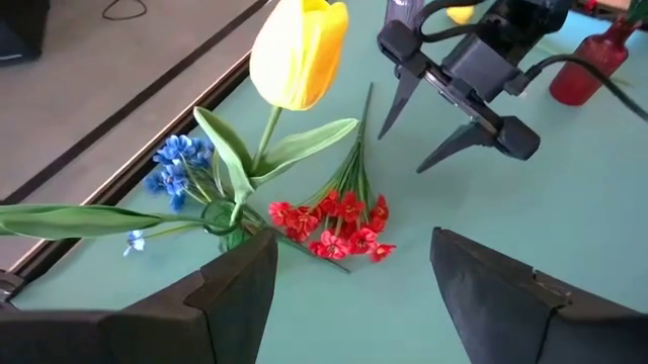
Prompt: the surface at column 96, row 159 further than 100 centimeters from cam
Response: yes

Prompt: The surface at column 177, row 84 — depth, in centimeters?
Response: 172.4 centimeters.

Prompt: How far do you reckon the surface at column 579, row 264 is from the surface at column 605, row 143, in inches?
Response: Looks like 8.1 inches.

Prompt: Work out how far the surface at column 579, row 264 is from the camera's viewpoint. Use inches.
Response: It's about 15.1 inches away.

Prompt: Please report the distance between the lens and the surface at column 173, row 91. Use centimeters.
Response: 169.5 centimeters.

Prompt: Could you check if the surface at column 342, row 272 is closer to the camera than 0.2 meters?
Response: no

